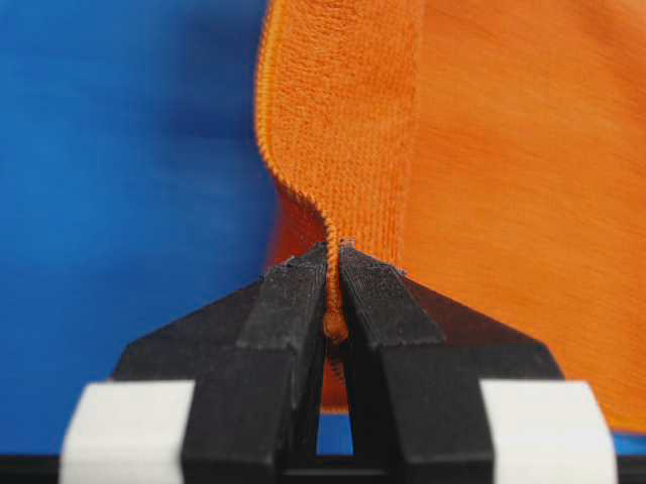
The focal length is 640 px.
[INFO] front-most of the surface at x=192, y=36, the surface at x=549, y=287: surface at x=549, y=287
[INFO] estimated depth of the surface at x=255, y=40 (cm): 26.4
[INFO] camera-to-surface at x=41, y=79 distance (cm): 25.7
